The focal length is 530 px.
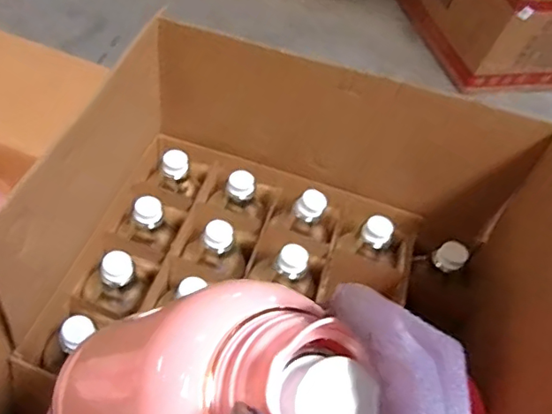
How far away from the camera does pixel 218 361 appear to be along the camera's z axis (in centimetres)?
22.1

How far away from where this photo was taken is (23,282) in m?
0.595

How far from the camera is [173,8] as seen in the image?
176.4 cm

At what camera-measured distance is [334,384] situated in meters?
0.209

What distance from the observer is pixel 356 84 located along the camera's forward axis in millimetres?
884

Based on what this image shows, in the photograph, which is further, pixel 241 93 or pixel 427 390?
pixel 241 93

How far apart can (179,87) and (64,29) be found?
91.8cm

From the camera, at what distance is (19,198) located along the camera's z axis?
513 mm

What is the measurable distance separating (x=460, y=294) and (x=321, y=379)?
29.69 inches

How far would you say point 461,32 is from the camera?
1.683 m

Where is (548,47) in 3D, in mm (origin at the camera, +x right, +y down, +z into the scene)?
(726, -426, 1625)

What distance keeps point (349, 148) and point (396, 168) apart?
8.4cm

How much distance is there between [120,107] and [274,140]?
334 mm

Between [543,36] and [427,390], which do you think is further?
[543,36]

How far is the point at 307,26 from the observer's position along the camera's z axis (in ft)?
6.026

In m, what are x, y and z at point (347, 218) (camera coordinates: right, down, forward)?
(0.123, 0.025, 0.987)

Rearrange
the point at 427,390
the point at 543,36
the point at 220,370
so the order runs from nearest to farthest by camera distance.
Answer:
the point at 427,390 < the point at 220,370 < the point at 543,36

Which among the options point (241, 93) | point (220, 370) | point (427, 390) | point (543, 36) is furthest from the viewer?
point (543, 36)

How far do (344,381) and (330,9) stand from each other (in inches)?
72.64

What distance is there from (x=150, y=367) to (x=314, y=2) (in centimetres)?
186.2

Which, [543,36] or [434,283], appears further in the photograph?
[543,36]

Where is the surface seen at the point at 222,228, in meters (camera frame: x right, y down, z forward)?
(-0.088, 0.035, 0.824)

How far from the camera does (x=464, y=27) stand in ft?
5.497
